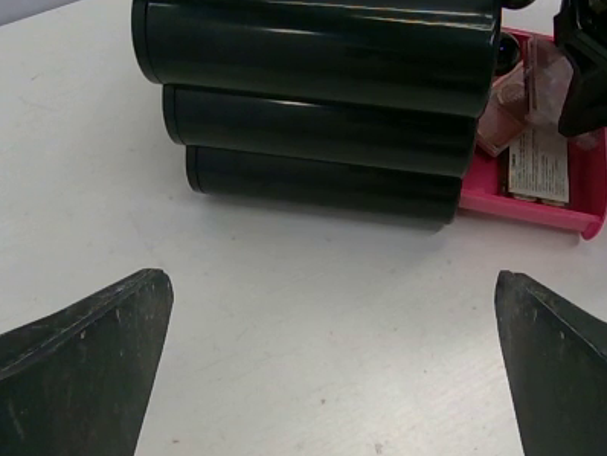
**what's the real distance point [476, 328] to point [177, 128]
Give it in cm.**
23.5 cm.

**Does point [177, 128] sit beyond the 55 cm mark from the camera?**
No.

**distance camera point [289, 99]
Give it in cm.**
35.2 cm.

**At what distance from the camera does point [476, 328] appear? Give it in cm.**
39.9 cm.

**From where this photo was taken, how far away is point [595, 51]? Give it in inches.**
12.6 in.

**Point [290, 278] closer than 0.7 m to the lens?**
Yes.

